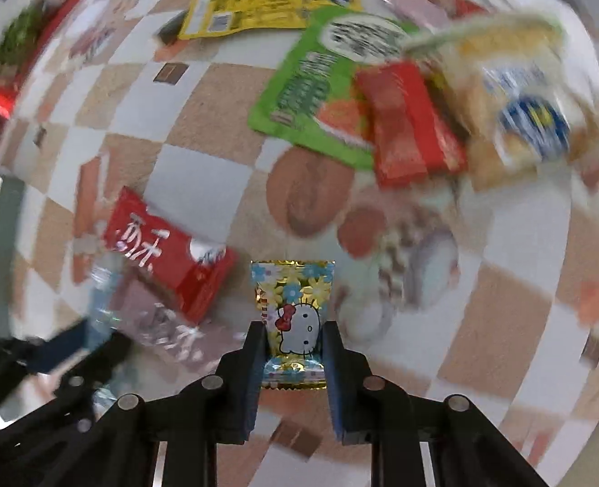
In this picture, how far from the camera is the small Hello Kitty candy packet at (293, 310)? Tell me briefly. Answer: Close to 114 mm.
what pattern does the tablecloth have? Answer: It has a checked pattern of tan and white squares with some printed pictures on it.
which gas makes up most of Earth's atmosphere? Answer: Nitrogen
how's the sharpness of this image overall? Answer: A bit soft and grainy
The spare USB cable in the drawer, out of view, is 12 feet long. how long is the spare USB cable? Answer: 12 feet
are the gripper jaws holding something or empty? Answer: The jaws have a small shiny candy packet between them.
